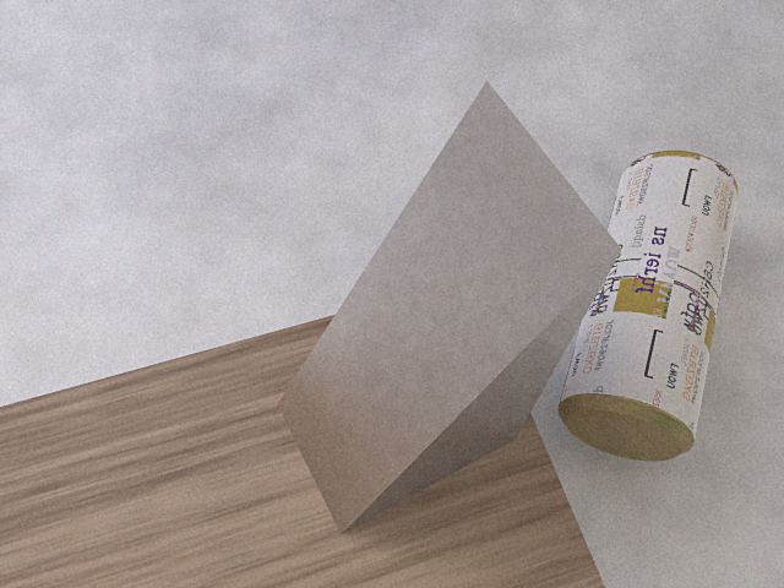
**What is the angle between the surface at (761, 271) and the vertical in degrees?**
about 90°

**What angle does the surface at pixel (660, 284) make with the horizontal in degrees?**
about 8°

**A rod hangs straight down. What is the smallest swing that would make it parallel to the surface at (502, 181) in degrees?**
about 28°

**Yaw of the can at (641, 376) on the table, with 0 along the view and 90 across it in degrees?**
about 18°

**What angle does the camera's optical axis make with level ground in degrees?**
about 62°

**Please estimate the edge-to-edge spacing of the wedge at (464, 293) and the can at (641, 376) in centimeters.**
about 1.6 centimeters

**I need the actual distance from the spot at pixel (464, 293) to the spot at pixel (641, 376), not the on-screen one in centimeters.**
about 9.5 centimeters

